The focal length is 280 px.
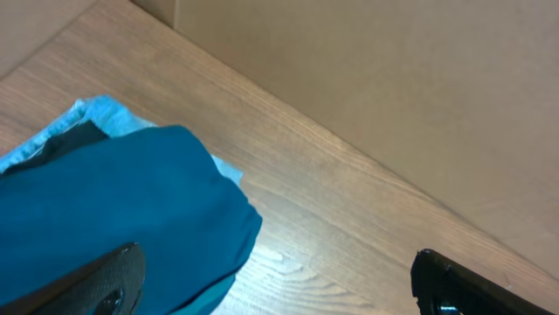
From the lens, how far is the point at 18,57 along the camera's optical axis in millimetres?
394

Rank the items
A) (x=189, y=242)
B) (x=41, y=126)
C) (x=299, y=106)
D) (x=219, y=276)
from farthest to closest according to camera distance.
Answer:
(x=299, y=106), (x=41, y=126), (x=219, y=276), (x=189, y=242)

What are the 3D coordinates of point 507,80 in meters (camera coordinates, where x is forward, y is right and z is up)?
(0.342, 0.276, 0.094)

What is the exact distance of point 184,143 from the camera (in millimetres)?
303

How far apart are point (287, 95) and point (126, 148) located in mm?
322

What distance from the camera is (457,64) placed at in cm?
34.9

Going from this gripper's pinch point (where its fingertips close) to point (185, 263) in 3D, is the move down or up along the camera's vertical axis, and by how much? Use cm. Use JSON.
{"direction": "down", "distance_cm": 6.9}

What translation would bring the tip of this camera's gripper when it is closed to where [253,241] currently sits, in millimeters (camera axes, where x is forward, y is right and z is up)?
(233, -30, -62)

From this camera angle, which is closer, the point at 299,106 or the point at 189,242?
the point at 189,242

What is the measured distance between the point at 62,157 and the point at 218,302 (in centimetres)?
22.2

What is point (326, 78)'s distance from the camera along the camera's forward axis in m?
0.46

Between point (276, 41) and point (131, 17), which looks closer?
point (276, 41)

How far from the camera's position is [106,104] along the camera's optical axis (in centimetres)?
34.8

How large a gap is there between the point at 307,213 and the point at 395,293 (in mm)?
217

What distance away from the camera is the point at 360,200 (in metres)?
0.54

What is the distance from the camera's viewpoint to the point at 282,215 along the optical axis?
0.47 metres

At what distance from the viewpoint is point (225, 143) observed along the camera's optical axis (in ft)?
1.56

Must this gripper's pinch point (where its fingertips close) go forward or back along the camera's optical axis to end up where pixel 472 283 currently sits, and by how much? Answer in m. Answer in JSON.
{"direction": "back", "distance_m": 0.027}

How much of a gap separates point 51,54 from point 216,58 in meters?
0.25

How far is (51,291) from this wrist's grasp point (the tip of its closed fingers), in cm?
6.0

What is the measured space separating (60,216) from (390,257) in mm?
507

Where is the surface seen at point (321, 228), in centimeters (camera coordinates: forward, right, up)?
(49.4, 7.1, -12.3)

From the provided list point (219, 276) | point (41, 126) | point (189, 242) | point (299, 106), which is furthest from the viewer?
point (299, 106)

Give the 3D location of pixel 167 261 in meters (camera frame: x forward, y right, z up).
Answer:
(0.263, -0.106, -0.096)

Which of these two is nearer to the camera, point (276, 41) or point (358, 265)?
point (276, 41)

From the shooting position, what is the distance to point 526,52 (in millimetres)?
308

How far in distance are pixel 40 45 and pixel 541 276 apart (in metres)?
1.10
